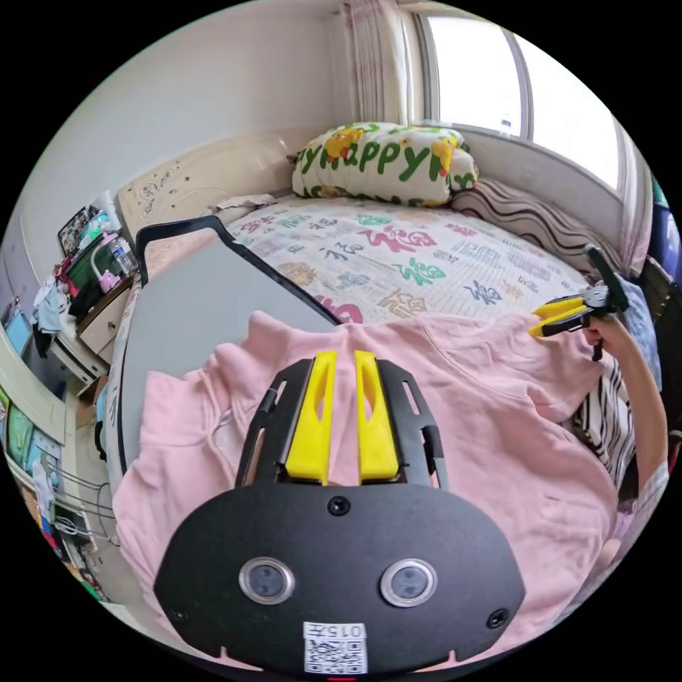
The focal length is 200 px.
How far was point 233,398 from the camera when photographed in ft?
0.788

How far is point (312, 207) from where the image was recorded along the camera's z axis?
97.0 cm

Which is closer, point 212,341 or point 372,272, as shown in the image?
point 212,341

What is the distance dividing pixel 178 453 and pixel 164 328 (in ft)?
1.286

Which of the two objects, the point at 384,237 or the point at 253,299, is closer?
the point at 253,299

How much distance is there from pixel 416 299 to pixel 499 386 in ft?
0.733

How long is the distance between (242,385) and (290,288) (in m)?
0.262

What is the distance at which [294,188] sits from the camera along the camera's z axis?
1.118 meters

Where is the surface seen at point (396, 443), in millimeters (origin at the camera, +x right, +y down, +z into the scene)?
(21, 38, 68)

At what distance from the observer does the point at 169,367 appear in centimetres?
32.4

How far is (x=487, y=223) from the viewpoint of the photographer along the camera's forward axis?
76.2 centimetres

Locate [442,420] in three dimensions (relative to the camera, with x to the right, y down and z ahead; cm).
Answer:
(12.2, 9.4, 21.1)

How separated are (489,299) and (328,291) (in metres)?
0.358

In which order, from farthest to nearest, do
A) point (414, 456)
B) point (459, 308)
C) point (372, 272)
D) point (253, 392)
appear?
point (372, 272)
point (459, 308)
point (253, 392)
point (414, 456)

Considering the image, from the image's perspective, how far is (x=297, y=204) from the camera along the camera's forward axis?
1.058 meters

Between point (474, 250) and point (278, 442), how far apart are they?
2.412 ft

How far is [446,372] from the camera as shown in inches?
9.98

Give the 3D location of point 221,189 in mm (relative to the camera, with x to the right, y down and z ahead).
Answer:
(-913, -1163, 1121)

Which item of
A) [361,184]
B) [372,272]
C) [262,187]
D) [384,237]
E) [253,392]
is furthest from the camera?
[262,187]

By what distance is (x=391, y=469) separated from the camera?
0.192 ft

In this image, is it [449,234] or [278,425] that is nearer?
[278,425]

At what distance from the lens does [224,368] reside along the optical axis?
25.9 centimetres

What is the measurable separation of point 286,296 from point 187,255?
0.818 meters
